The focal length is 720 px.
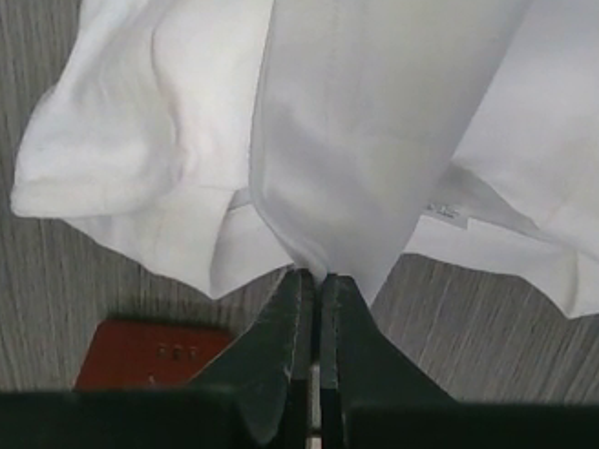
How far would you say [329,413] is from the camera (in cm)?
7.8

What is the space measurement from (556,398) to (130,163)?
0.750 feet

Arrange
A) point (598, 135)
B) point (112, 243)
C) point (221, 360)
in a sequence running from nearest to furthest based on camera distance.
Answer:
1. point (221, 360)
2. point (598, 135)
3. point (112, 243)

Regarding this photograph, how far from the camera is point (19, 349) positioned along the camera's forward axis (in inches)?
13.08

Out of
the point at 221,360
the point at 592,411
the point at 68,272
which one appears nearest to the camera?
the point at 592,411

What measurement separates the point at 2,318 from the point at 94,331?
0.04m

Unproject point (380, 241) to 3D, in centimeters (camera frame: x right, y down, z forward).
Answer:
(2.0, 0.4, 17.5)

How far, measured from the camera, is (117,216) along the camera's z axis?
0.886 feet

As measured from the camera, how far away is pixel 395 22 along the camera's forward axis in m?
0.18

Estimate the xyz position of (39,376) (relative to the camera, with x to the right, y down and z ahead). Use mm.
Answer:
(-122, 71, 343)

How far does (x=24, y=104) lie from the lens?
0.847 ft

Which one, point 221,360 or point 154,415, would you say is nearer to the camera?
point 154,415

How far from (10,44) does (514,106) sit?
0.567 feet

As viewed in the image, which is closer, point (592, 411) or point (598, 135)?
point (592, 411)

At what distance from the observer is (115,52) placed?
0.719 feet

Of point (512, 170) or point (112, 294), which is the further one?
point (112, 294)

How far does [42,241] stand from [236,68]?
116 millimetres

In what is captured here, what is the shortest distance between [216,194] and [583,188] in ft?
0.43

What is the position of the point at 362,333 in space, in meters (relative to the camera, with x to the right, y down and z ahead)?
(0.009, 0.016, 0.106)

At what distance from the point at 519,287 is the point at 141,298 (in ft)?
0.53

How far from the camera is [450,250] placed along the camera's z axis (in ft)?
0.89

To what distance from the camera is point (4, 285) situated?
1.015ft

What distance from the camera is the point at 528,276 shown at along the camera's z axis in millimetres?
281
